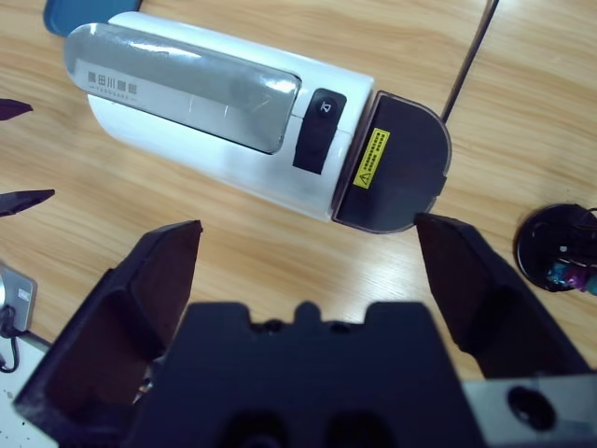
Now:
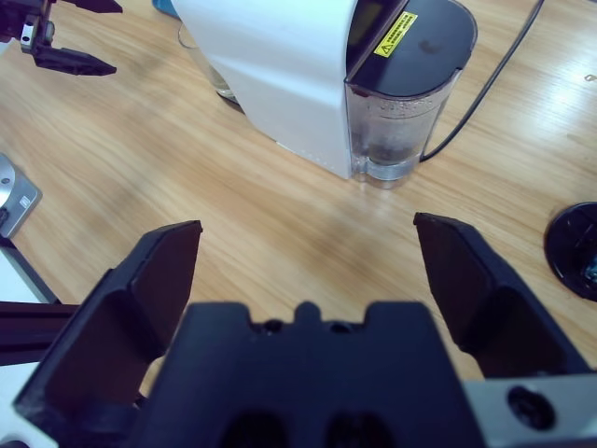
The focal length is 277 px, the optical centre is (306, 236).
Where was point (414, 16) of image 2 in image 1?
[386, 134]
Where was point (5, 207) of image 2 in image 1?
[7, 304]
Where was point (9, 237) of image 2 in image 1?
[28, 329]
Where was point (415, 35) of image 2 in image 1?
[391, 158]
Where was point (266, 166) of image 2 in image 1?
[252, 216]
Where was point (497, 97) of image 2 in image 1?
[465, 102]
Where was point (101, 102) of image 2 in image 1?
[45, 169]
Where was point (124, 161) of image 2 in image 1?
[104, 235]
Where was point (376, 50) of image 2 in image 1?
[354, 182]
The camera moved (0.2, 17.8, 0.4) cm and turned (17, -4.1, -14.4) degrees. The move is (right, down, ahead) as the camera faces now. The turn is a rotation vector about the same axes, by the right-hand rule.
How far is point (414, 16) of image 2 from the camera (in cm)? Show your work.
In image 1: (386, 134)
Lens distortion: small
Without the rotation = (386, 134) rotated by (-17, 4.1, 14.4) degrees = (416, 243)
Parallax in y = 243 - 16 = 227 px
Pixels from centre = 243 - 236 = 7 px
Depth = (focal length * move down - pixels from centre * move ahead) / parallax = (277 * 17.8 - 7 * 0.4) / 227 = (4930.6 - 2.8) / 227 = 4927.8 / 227 = 21.7 cm
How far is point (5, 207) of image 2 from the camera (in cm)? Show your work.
In image 1: (7, 304)
Lens distortion: too large to triangulate
Depth by eye ~ 47.2 cm
